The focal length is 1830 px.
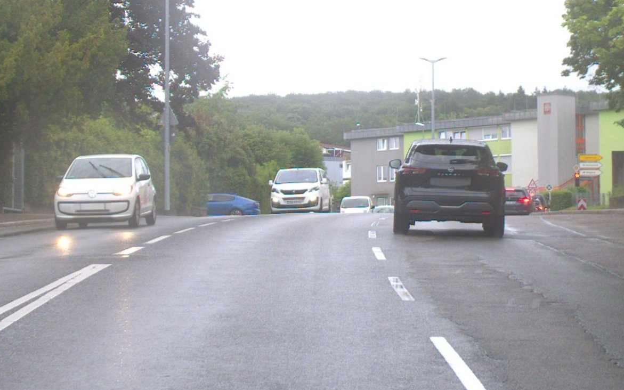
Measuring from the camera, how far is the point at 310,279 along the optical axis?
17.9 m

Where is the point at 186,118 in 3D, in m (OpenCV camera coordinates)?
(-5.08, -3.08, 74.02)

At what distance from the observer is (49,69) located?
1736 inches

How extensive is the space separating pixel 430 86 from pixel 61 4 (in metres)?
18.3

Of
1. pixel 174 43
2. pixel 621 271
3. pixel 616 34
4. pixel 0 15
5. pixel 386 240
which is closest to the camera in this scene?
pixel 621 271

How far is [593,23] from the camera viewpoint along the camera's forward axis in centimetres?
5185

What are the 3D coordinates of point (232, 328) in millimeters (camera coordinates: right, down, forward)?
(-593, 984, 13576)

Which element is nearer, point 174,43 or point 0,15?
point 0,15

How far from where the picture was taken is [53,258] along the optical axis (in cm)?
2146

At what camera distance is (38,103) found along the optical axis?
44055 mm

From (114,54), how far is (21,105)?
9.37ft

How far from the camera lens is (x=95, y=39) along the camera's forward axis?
45631 millimetres

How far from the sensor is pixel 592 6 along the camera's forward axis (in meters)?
58.7

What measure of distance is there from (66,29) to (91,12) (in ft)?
6.23

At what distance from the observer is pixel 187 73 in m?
70.1

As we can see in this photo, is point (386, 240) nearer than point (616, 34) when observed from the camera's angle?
Yes

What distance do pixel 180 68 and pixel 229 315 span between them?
5615 cm

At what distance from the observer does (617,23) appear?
51.5m

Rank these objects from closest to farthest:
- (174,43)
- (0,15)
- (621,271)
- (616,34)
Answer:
(621,271)
(0,15)
(616,34)
(174,43)

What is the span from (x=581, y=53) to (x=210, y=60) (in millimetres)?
16623

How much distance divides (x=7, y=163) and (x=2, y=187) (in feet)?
2.28

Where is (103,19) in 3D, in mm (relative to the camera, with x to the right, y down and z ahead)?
(-5441, -4561, 47508)

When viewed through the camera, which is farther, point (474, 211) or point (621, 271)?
point (474, 211)
